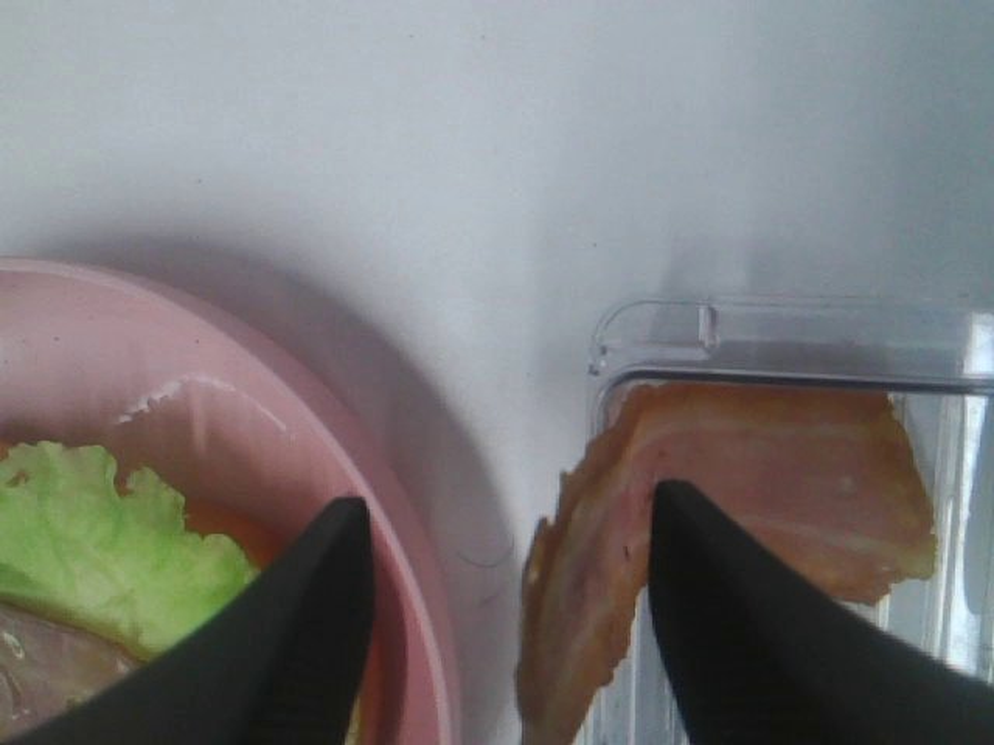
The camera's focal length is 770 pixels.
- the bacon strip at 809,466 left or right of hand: right
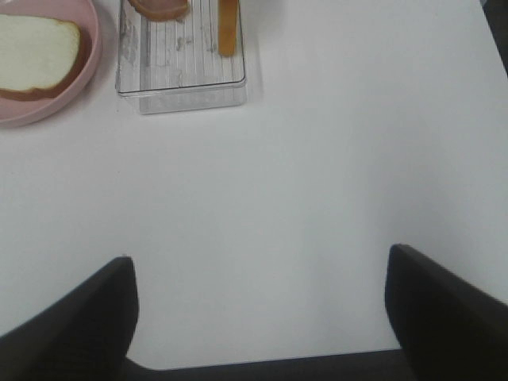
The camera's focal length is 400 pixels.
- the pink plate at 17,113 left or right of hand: left
